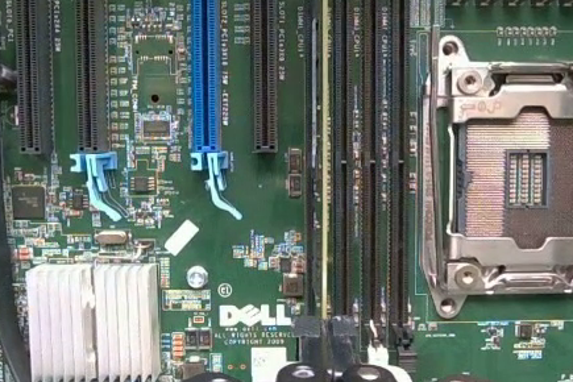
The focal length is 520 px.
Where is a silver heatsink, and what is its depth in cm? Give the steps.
Location: (94, 314)
Opposite edges: (29, 325), (158, 320)
Apparent span = √((158 − 29)² + (325 − 320)²) = 129 px
Real span ≈ 4.5 cm
Distance = focal length × real span / apparent span = 520 × 4.5 / 129 = 18.1 cm
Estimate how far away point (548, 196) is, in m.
0.190
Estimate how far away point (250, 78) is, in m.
0.189
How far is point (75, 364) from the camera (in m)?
0.185
